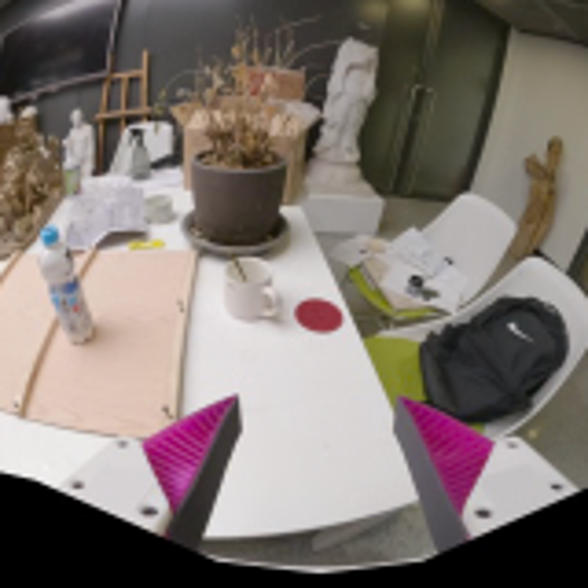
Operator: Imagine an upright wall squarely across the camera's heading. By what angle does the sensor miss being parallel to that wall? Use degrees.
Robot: 38
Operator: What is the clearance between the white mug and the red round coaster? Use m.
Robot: 0.039
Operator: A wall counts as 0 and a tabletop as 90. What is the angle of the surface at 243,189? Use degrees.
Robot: 3
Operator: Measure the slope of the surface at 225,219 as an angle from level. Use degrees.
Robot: 83
